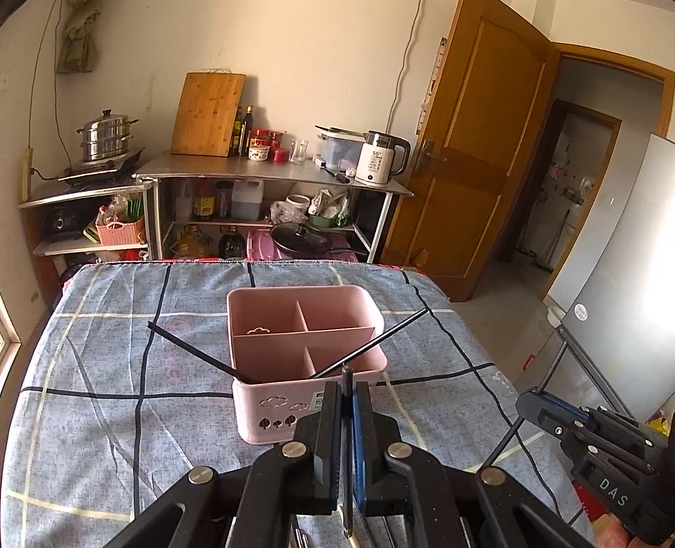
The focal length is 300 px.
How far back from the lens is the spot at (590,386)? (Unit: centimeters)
65.8 centimeters, roughly.
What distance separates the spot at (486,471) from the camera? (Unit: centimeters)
5.9 centimeters or so.
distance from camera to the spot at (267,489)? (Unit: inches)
It's roughly 2.3 inches from the lens.
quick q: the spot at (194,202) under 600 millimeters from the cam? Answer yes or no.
no
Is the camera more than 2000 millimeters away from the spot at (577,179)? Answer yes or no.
yes
